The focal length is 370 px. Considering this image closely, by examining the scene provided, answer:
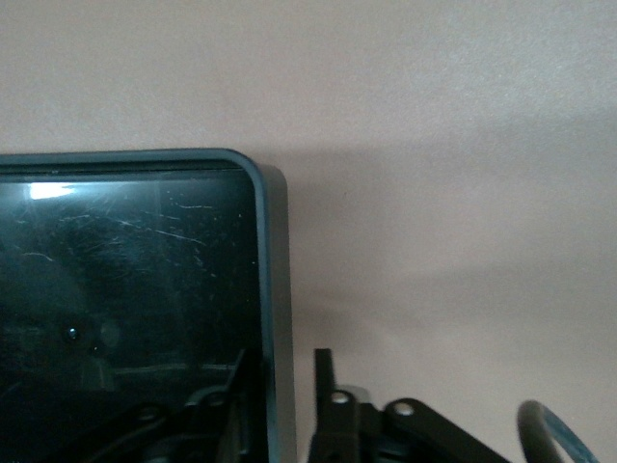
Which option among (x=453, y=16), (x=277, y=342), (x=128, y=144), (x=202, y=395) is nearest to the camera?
(x=202, y=395)

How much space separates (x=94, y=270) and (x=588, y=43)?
0.292 metres

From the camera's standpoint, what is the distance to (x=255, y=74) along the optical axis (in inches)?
8.00

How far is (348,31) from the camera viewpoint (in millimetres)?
197

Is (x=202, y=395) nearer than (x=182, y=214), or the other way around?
(x=202, y=395)

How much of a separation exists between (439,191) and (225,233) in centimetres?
12.1

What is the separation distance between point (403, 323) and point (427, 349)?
2.3 cm

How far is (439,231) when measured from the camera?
0.705ft

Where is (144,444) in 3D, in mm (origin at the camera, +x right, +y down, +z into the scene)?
(-47, 59, 103)

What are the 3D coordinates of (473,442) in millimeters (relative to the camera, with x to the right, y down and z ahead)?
(42, 54, 95)

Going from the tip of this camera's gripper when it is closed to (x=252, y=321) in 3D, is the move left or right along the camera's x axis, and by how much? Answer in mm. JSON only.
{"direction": "left", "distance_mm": 22}

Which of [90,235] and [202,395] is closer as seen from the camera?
[202,395]

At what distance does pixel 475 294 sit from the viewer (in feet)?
0.722

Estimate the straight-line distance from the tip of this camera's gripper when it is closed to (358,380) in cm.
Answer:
9.1

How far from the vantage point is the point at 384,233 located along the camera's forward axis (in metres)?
0.218

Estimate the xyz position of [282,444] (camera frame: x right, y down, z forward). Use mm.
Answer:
(-11, 86, 152)

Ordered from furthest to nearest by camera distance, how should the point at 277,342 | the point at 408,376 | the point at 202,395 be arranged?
the point at 408,376 → the point at 277,342 → the point at 202,395

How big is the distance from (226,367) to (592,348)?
0.217 meters

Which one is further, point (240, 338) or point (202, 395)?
point (240, 338)

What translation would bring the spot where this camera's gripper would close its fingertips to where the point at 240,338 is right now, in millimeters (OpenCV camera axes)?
(-29, 0, 47)

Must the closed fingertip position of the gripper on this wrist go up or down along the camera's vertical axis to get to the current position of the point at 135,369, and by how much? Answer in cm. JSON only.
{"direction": "down", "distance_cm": 2.1}

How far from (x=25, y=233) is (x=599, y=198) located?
1.063 feet

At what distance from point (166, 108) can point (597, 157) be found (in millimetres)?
237

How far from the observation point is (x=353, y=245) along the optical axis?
0.221 meters

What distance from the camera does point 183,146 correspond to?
21.2 cm

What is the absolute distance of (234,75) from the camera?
0.666 ft

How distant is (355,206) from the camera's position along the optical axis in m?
0.216
